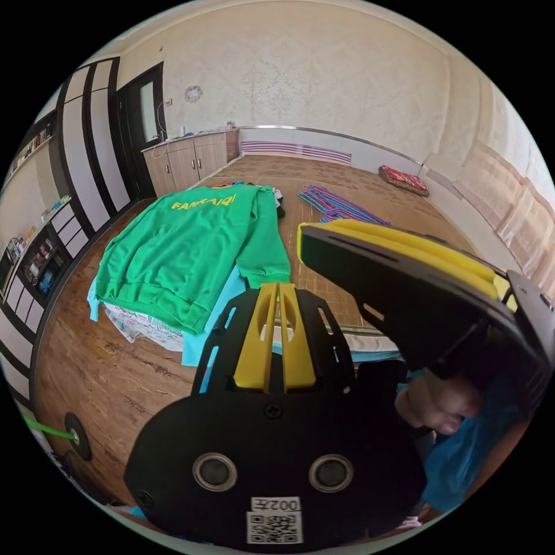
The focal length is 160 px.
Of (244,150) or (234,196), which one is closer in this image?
(234,196)

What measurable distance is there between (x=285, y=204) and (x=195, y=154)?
5.461ft

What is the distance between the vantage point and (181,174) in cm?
162.3

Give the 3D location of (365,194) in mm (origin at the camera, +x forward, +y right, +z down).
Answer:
(1035, 645, -660)

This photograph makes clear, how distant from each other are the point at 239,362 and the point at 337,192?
3.852ft

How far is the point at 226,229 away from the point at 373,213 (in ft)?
2.75

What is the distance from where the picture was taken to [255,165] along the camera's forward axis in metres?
1.36

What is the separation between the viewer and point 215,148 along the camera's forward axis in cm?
138.5

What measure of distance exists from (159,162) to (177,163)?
307 mm

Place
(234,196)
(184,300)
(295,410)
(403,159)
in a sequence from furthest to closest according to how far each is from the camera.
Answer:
(403,159) → (234,196) → (184,300) → (295,410)

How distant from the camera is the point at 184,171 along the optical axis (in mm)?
1596

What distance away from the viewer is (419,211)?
3.410 ft

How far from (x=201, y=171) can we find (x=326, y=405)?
2309mm

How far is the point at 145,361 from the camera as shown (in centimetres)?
77.1

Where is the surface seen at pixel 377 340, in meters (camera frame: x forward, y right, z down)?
(0.342, 0.239, 0.142)

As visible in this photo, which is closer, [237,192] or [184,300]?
[184,300]

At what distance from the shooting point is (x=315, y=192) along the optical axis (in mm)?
768

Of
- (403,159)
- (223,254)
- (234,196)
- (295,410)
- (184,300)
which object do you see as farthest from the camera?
(403,159)

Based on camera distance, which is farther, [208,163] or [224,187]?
[208,163]

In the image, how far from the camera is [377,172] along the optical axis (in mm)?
1702

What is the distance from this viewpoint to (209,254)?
0.45 metres

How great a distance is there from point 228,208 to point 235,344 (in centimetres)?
63.7

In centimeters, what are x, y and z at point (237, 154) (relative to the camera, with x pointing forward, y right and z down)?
(172.1, -56.2, -168.3)
